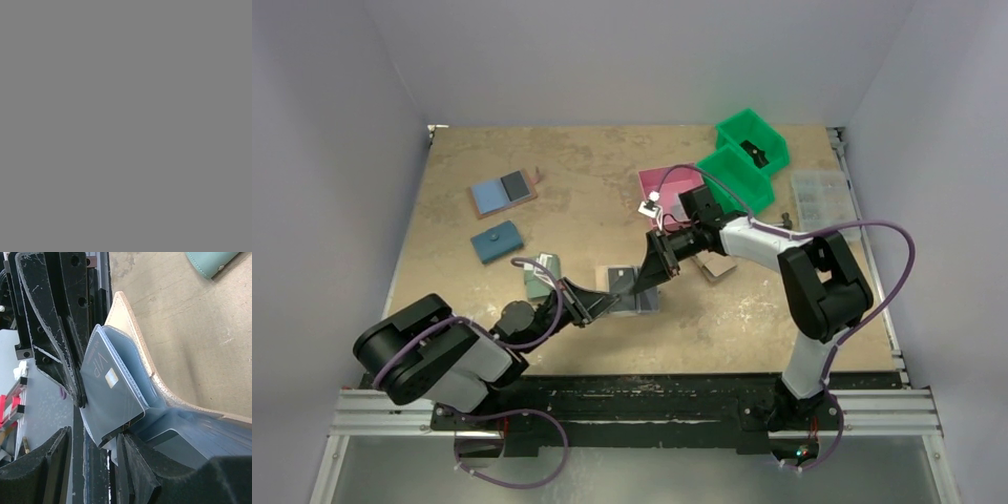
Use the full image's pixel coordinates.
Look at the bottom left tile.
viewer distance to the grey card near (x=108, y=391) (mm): 131
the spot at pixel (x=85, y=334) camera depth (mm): 177
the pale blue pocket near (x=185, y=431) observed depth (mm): 116
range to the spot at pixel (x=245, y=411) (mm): 203
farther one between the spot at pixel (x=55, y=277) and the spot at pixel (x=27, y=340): spot at pixel (x=27, y=340)
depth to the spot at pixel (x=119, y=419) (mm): 128
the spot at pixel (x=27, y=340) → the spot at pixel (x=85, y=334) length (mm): 76
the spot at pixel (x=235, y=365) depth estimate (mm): 219
